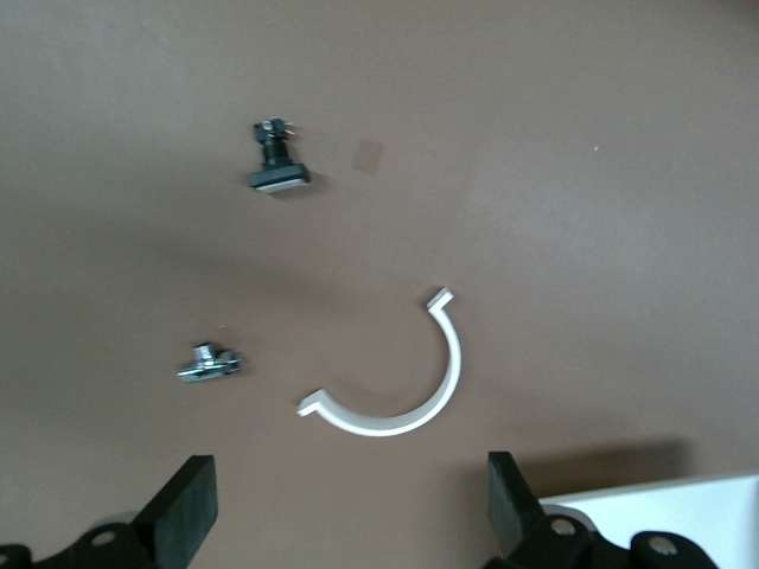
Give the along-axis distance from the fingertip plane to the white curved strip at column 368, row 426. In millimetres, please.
305 millimetres.
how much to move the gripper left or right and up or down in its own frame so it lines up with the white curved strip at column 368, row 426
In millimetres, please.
6 millimetres left, then 107 millimetres down.
